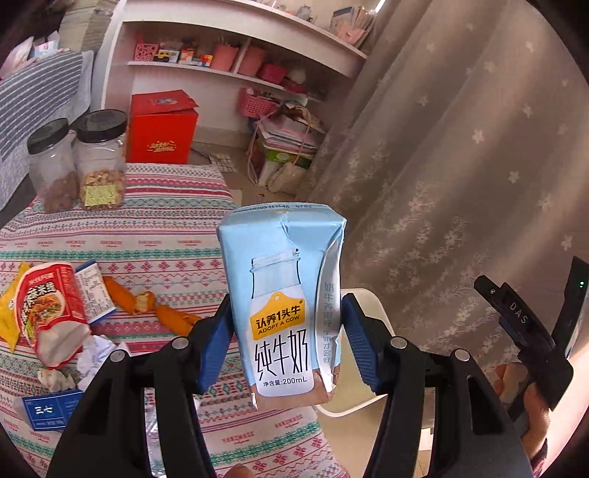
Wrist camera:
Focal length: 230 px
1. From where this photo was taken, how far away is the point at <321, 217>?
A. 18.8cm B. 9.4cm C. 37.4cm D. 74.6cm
B.
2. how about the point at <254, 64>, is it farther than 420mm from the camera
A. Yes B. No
A.
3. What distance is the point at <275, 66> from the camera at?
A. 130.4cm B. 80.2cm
B.
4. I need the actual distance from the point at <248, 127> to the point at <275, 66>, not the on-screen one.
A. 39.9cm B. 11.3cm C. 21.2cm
A.
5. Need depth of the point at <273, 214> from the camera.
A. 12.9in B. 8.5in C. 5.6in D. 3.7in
D.
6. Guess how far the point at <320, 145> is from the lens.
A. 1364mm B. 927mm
B.
